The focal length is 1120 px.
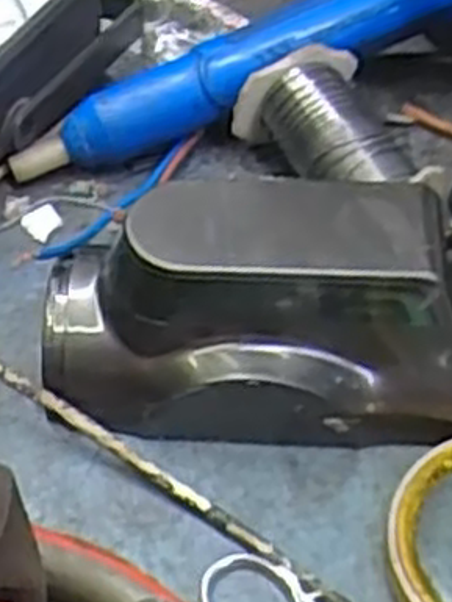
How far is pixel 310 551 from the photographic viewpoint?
0.29 m

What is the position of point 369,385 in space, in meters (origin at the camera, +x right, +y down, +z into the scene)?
(0.038, 0.022, 0.302)

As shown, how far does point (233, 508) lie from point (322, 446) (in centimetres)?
3.1

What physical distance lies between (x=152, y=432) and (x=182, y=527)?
0.03 metres

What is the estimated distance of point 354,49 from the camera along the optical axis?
0.37 m

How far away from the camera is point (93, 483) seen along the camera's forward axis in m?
0.30

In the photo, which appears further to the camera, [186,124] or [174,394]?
[186,124]

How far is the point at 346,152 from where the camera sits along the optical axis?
34.2cm

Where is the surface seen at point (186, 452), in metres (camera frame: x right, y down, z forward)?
(-0.011, 0.042, 0.313)

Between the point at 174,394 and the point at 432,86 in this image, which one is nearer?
the point at 174,394

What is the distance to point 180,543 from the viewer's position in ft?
0.96

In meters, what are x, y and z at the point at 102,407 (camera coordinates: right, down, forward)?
(-0.034, 0.030, 0.310)

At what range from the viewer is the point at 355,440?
0.31 metres

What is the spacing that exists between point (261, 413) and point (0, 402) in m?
0.08

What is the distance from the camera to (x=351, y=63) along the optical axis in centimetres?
37.1

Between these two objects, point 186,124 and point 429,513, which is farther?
point 186,124

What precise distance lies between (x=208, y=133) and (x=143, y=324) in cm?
10.6

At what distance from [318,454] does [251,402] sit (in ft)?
0.08

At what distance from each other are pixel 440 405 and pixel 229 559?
2.77 inches

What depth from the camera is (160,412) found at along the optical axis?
309mm

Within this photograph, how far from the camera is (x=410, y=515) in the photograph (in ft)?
0.94
